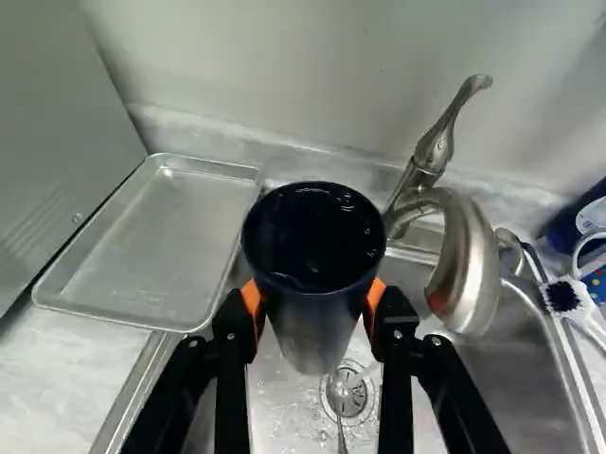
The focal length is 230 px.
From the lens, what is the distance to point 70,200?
0.31 m

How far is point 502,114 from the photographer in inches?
13.39

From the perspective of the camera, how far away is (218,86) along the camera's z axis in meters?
0.38

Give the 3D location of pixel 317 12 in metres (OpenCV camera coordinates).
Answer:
(0.008, -0.286, 0.284)

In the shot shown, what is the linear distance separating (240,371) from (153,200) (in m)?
0.42

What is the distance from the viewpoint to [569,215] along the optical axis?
400 mm

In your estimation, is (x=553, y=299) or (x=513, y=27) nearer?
(x=513, y=27)

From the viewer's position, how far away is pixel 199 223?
1.299 feet

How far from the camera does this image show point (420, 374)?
4.48 inches

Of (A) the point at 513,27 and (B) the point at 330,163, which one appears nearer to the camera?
(A) the point at 513,27

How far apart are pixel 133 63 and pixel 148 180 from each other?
19.2 centimetres

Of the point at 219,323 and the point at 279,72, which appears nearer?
the point at 219,323

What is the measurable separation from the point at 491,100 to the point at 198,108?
482 millimetres

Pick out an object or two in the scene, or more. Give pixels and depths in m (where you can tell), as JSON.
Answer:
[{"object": "cup", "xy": [312, 327]}, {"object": "brush", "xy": [564, 295], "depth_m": 0.354}, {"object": "faucet", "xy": [464, 265], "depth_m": 0.169}, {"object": "empty metal tray", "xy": [151, 242], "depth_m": 0.364}]

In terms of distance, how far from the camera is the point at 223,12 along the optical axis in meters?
0.30

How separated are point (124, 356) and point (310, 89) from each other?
17.72 inches

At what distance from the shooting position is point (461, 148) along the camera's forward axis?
0.39 m

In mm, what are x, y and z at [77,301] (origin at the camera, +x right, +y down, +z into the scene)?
(-314, 87, 296)
